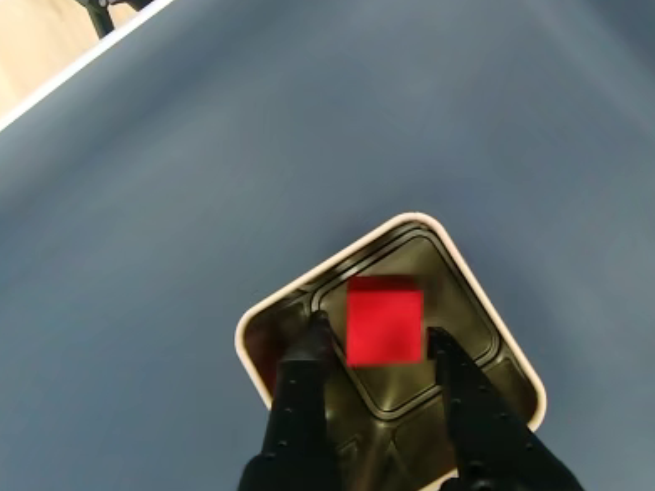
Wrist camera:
- How far into the scene is the surface at (520,183), counting from the camera? In mm, please. Return JSON.
- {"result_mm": 174}
- How much distance lies between the surface at (520,183) and the surface at (520,458), point to point? In mm, please. Return JSON.
- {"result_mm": 124}
- By what amount is the surface at (20,205) deeper than the surface at (243,270)? In mm, please. Return JSON.
- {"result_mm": 33}
- depth of the surface at (238,42)
In mm, please. Return JSON.
- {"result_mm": 213}
